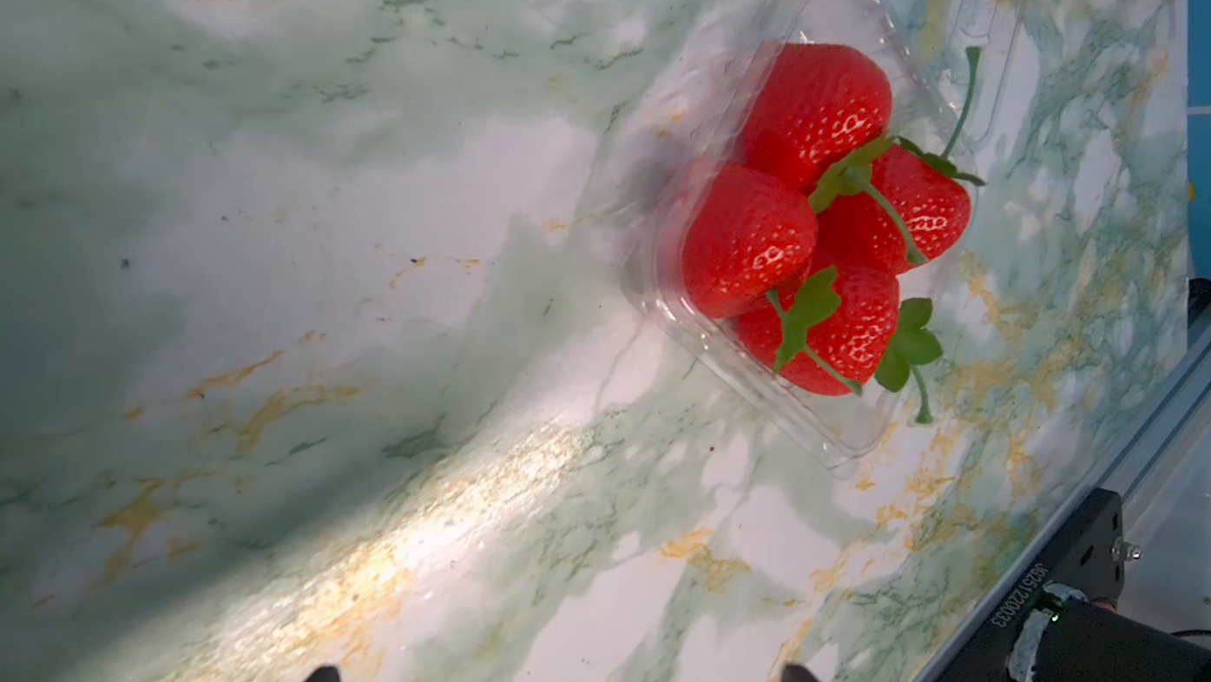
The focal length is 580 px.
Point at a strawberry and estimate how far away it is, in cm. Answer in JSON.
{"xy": [749, 241], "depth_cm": 14.7}
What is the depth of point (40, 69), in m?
0.10
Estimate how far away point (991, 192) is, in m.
0.25
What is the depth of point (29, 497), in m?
0.10
